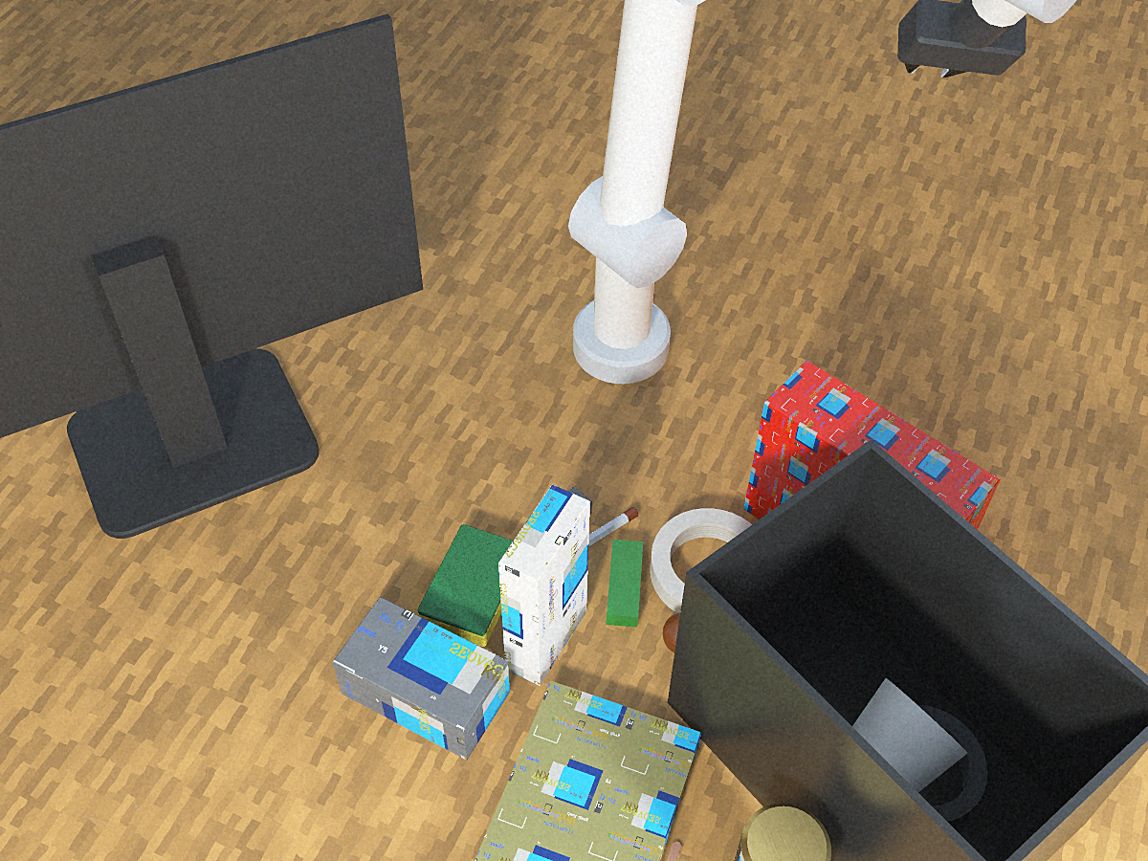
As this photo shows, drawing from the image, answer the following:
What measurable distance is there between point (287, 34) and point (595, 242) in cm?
70.4

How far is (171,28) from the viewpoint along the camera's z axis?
1758mm

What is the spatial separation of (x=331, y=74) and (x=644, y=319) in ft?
1.37

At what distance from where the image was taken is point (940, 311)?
1468 mm

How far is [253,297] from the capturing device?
48.76 inches

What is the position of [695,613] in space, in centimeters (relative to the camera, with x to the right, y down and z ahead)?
(9.4, 14.1, 103.3)

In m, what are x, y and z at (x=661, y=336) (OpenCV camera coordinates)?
(0.091, -0.098, 1.396)

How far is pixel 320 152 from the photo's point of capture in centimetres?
115.1

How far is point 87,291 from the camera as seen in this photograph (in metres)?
1.15

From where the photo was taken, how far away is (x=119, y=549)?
127.4cm

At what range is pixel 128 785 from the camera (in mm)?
1133

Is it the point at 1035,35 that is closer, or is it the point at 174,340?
the point at 174,340

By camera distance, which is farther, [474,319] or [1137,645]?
[474,319]

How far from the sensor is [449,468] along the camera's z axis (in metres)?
1.33

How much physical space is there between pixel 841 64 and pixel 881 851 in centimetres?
108.0

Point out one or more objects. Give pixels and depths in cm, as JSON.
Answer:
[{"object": "monitor", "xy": [198, 263], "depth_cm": 117.9}, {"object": "block", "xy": [625, 583], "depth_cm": 123.5}]

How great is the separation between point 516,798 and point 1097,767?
1.515ft

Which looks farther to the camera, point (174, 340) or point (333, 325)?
point (333, 325)
